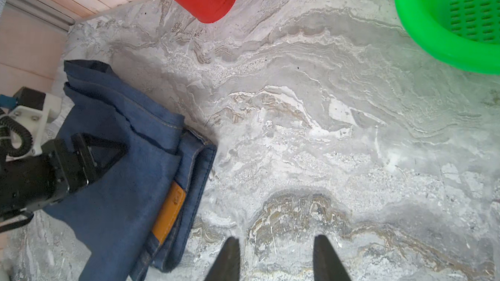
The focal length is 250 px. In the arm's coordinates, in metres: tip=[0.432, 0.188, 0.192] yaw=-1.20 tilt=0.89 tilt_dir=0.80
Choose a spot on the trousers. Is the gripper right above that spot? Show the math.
Trousers: pixel (128, 182)
Spot straight below the gripper: (352, 216)
Error right in the picture ≈ -0.292 m
Error up in the picture ≈ 0.035 m
Picture right, in the arm's axes = (cos(yaw), sin(yaw)) = (cos(-1.20), sin(-1.20)) = (0.362, -0.932)
Picture up, in the arm's axes = (-sin(yaw), cos(yaw)) = (0.932, 0.362)
Move = error right × picture right + error up × picture up = -0.292 × (0.362, -0.932) + 0.035 × (0.932, 0.362) = (-0.073, 0.285) m
Target = tip + move = (0.432, 0.188) + (-0.073, 0.285) = (0.359, 0.473) m
Distance to move = √((-0.073)² + 0.285²) = 0.294 m
Lined up (within 0.02 m)? 0.294 ≥ 0.02, so no
